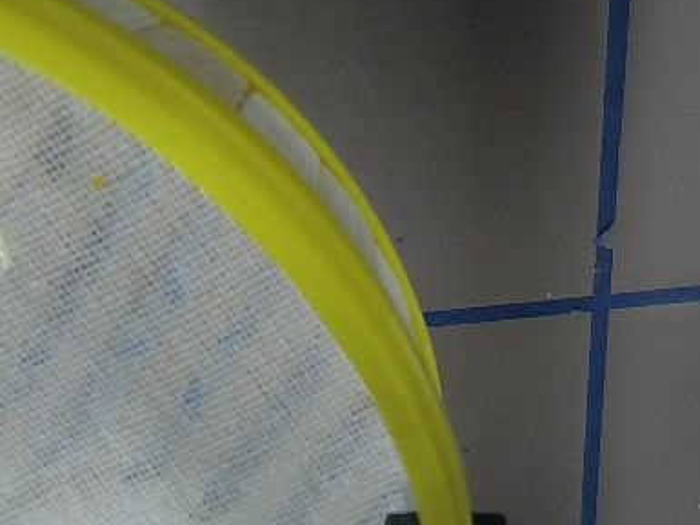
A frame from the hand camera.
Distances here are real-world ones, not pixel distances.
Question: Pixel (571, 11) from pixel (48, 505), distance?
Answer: 33.8 cm

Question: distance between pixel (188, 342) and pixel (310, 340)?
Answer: 2.2 cm

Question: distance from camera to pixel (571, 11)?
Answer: 40.6 cm

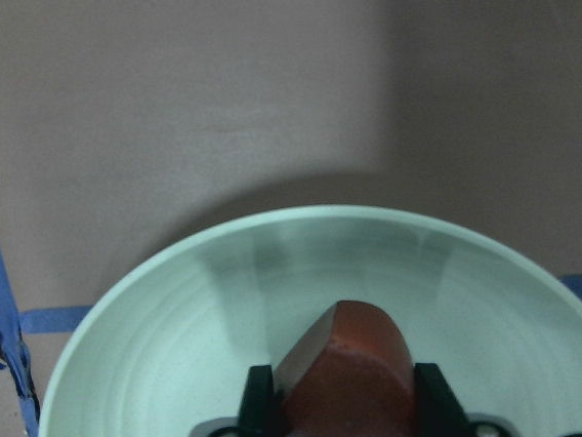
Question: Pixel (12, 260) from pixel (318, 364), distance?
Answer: 11.7 cm

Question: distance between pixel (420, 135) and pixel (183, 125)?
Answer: 7.6 cm

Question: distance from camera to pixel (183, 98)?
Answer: 15.3 cm

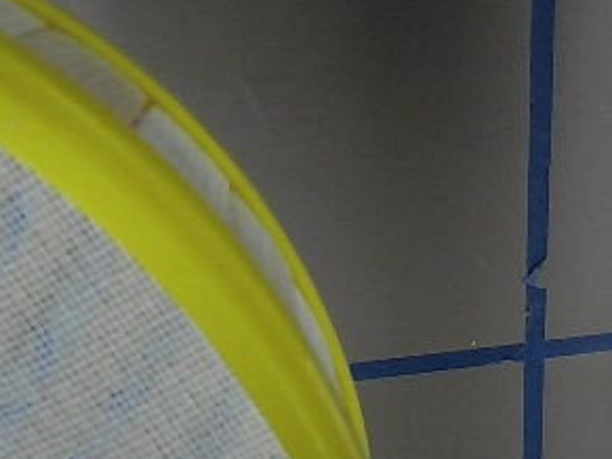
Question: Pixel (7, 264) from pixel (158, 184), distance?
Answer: 4.3 cm

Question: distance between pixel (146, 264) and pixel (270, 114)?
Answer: 33.2 cm

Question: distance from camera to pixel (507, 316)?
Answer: 47.5 cm

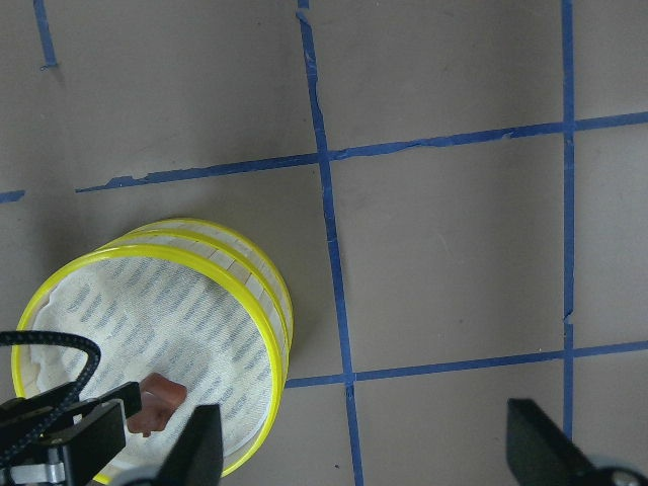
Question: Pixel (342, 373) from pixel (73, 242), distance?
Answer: 31.3 cm

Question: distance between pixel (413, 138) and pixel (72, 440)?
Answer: 36.5 cm

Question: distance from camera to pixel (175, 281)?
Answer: 40.1 cm

